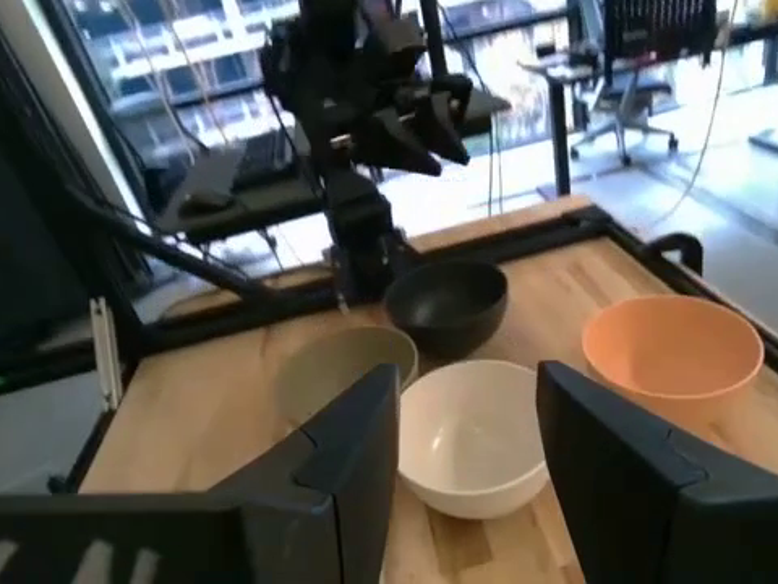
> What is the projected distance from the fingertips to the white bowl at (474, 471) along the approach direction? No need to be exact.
0.29m
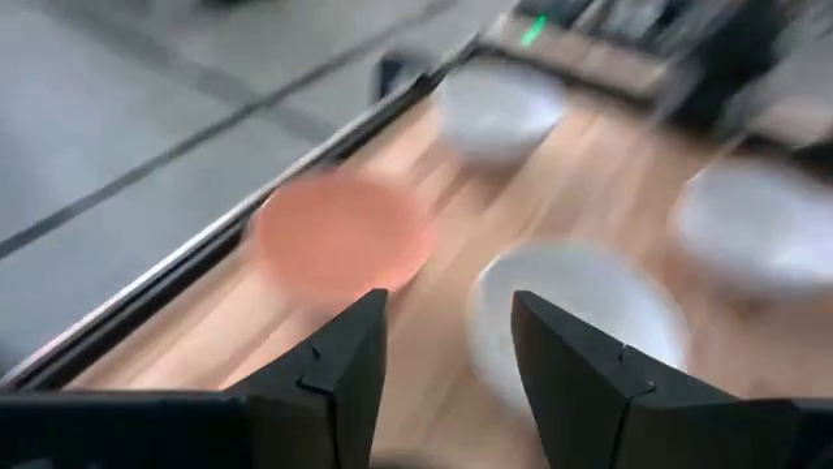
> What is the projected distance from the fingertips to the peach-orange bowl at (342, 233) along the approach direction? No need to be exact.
0.30m
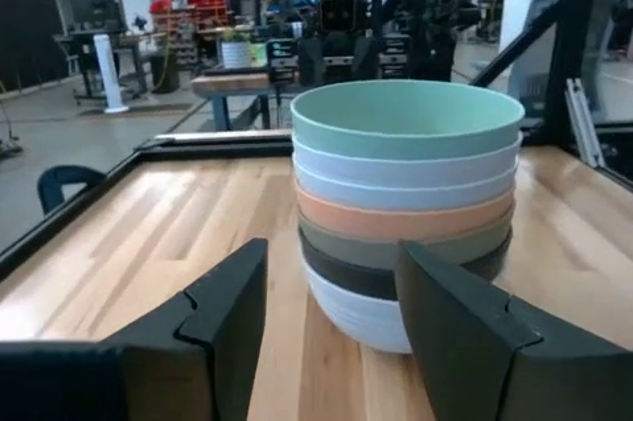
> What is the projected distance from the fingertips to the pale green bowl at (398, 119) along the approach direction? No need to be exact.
0.26m
